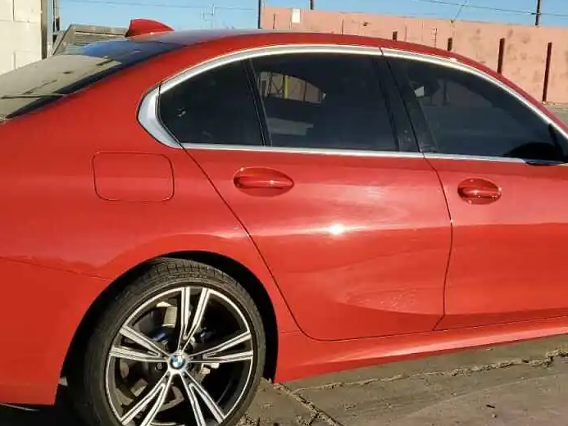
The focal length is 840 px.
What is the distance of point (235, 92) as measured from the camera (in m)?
3.42

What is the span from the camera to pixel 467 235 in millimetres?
3791

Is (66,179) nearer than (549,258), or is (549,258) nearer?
(66,179)

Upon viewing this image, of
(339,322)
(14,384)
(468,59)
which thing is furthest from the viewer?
(468,59)

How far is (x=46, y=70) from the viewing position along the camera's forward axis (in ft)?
12.1

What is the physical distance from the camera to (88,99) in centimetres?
310

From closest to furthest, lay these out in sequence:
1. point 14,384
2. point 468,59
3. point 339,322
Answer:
point 14,384 → point 339,322 → point 468,59

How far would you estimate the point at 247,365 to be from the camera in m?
3.30

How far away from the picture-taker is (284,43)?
3614mm

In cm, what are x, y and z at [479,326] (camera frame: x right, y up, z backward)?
(93, -54, -401)

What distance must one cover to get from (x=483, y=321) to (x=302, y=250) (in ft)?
3.74

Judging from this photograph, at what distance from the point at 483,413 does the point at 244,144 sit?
1.66 m

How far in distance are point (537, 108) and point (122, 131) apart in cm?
221

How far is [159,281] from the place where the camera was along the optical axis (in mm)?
3040

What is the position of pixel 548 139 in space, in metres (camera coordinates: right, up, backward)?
(1.33, 0.37, -4.29)

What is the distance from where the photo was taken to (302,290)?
3.40 m

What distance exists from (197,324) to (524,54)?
3754cm

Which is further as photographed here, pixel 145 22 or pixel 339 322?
pixel 145 22

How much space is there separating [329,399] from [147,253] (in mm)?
1374

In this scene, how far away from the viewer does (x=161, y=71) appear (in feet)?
10.7

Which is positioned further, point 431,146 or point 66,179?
point 431,146

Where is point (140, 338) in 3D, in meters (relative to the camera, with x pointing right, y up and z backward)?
(-0.53, -0.46, -3.06)

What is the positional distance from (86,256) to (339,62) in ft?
4.93
